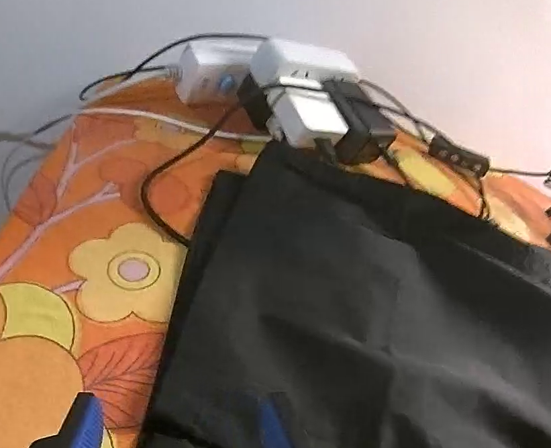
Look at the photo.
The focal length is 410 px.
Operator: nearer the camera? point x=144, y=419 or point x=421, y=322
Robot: point x=144, y=419
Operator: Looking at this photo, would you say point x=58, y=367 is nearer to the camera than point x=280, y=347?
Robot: yes
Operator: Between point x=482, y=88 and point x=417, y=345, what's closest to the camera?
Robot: point x=417, y=345
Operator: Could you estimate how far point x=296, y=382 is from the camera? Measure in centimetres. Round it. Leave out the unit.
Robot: 15
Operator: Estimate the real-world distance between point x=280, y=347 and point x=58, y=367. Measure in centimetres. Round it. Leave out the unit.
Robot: 9
